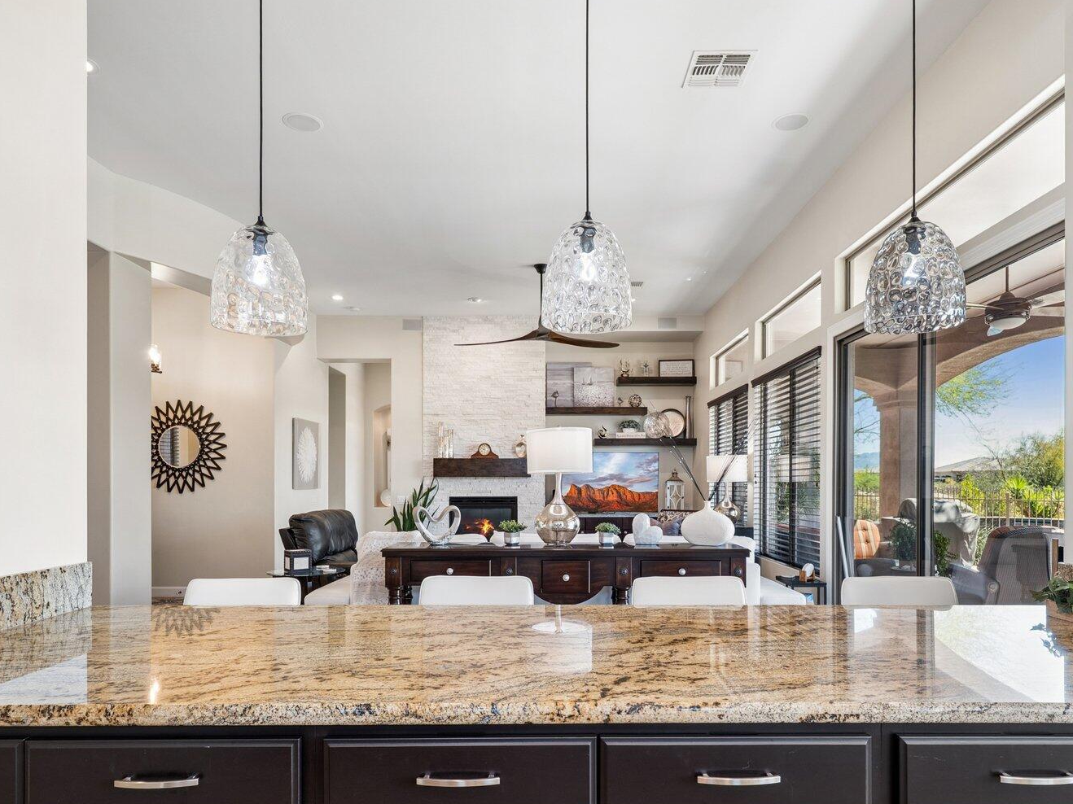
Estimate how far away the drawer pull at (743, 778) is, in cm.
128.9
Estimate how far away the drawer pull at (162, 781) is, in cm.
128.9
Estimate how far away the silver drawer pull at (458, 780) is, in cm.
128.9
